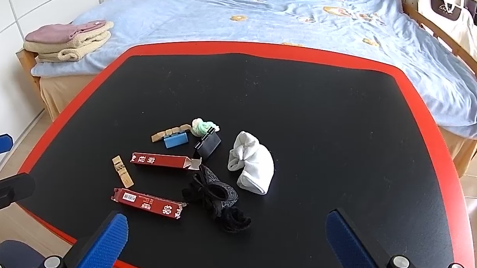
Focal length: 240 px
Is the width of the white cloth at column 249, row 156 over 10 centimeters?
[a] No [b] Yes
a
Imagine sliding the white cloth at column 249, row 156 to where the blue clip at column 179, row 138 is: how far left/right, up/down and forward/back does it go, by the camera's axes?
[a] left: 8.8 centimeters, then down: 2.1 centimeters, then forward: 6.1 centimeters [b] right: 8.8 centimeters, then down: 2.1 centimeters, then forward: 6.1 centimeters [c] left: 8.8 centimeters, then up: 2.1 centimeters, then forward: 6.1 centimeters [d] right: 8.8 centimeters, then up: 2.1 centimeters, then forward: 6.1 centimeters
c
